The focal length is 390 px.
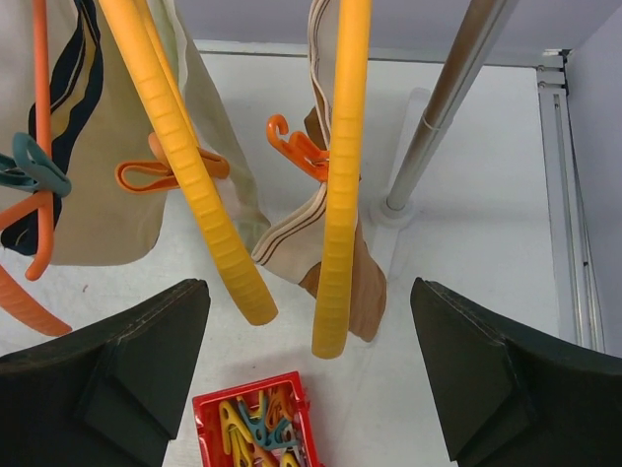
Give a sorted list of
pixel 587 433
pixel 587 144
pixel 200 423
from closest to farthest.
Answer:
pixel 587 433, pixel 200 423, pixel 587 144

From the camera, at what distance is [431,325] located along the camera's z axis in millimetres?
127

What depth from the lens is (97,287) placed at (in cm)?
52.5

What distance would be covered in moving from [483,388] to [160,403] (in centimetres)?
8.3

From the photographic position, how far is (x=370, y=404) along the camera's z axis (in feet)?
1.60

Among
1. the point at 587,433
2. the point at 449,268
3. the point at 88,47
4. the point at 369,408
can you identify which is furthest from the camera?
the point at 449,268

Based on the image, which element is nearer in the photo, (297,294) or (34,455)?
(34,455)

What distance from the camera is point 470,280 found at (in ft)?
1.72

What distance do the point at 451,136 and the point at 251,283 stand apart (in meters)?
0.50

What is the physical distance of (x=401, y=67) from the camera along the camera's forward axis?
602mm

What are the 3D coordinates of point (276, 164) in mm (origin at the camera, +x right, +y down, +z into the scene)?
(-50, -101, 566)

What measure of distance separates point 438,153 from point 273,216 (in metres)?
0.26

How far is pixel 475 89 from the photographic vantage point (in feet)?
1.94

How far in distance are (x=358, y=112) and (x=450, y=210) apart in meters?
0.46

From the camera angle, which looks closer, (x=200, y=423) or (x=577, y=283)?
(x=200, y=423)

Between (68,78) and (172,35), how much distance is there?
0.07 metres

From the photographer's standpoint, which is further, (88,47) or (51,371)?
(88,47)

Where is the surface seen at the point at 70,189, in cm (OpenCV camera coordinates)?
(-13.4, -2.4, 21.4)

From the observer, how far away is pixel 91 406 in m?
0.07

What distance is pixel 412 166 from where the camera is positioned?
14.66 inches

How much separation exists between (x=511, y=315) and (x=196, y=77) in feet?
1.57

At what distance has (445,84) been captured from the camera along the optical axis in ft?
0.83

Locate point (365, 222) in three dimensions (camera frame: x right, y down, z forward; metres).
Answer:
(0.076, -0.016, 0.545)
